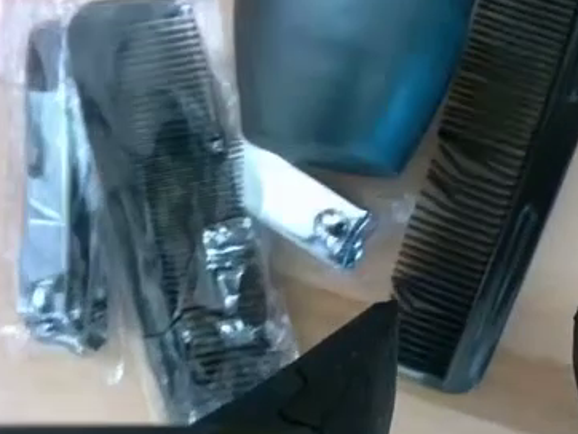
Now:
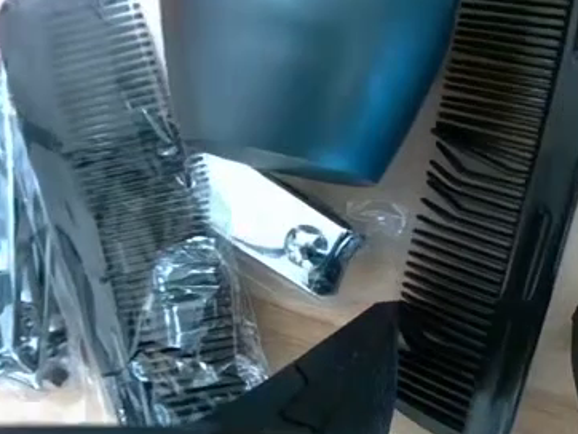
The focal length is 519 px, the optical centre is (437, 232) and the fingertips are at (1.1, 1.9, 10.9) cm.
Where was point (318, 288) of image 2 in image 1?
[339, 260]
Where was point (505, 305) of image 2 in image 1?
[488, 280]
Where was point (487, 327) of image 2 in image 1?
[471, 297]
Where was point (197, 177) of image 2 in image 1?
[237, 167]
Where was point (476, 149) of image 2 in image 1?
[473, 153]
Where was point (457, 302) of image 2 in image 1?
[446, 277]
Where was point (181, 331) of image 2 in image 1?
[222, 296]
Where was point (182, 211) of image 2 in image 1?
[223, 195]
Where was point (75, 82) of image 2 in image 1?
[136, 81]
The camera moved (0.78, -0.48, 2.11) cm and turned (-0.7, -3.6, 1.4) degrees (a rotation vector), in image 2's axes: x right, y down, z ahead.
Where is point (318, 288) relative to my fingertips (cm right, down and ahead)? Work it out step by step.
Match in image 1: (339, 260)
Lens distortion: small
Corrected for the turn = (339, 260) rotated by (0.7, 3.6, -1.4) degrees = (373, 255)
Shift in x = 373 − 318 = 55 px
Pixels from centre = 373 − 437 = -64 px
Depth = (focal length × move right − pixels from centre × move ahead) ÷ shift = (519 × 0.78 − (-64) × 2.11) ÷ 55 = (404.82 − (-135.04)) ÷ 55 = 539.86 ÷ 55 = 9.8 cm
Right of the camera = (x − centre x) × depth ÷ focal length = (318 − 437) × 9.8 ÷ 519 = -2.2 cm
Down from the camera = (y − centre y) × depth ÷ focal length = (288 − 232) × 9.8 ÷ 519 = 1.1 cm
From the fingertips = (right, down, depth) − fingertips = (-2.2, 1.1, 9.8) − (1.1, 1.9, 10.9) = (-3.3, -0.8, -1.1) cm
Between the fingers? maybe
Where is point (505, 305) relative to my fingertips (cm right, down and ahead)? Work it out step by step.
Match in image 1: (488, 280)
Lens distortion: small
Corrected for the turn = (488, 280) rotated by (0.7, 3.6, -1.4) degrees = (522, 272)
Shift in y = 272 − 305 = -33 px
Pixels from centre = 272 − 232 = 40 px
Depth = (focal length × move down − pixels from centre × move ahead) ÷ shift = (519 × (-0.48) − 40 × 2.11) ÷ (-33) = (-249.12 − 84.4) ÷ (-33) = -333.52 ÷ (-33) = 10.1 cm
Right of the camera = (x − centre x) × depth ÷ focal length = (505 − 437) × 10.1 ÷ 519 = 1.3 cm
Down from the camera = (y − centre y) × depth ÷ focal length = (305 − 232) × 10.1 ÷ 519 = 1.4 cm
From the fingertips = (right, down, depth) − fingertips = (1.3, 1.4, 10.1) − (1.1, 1.9, 10.9) = (0.2, -0.5, -0.8) cm
Between the fingers? yes
